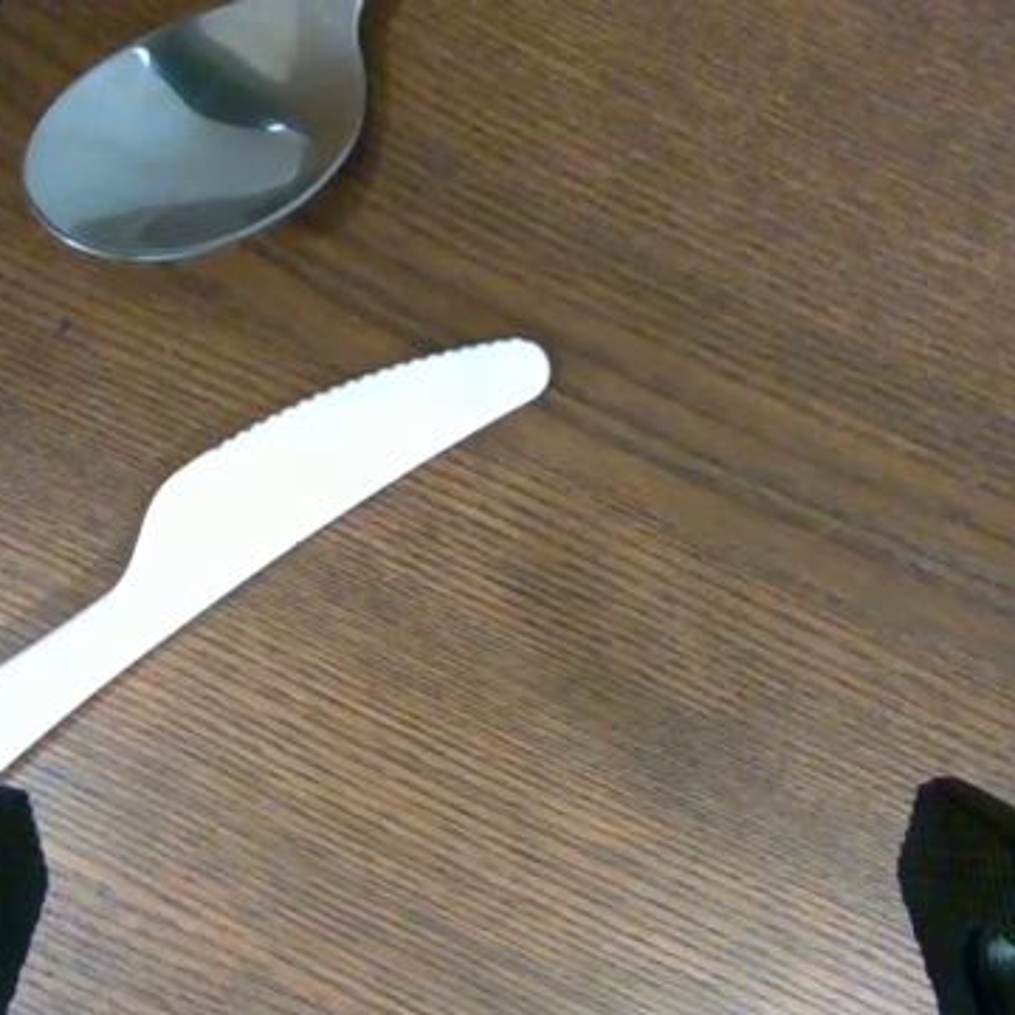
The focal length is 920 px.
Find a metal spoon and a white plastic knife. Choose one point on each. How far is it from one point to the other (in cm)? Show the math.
Metal spoon: pixel (198, 136), depth ~ 15.0 cm
White plastic knife: pixel (291, 475), depth ~ 16.0 cm
Gap in the image plane ~ 5.7 cm
Depth gap = 16.0 - 15.0 = 1.0 cm
Total distance = sqrt(gap in the image plane**2 + depth gap**2) = sqrt(5.7**2 + 1.0**2) = 5.8 cm
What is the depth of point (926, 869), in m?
0.092
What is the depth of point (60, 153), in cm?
14.5
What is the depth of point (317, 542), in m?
0.162
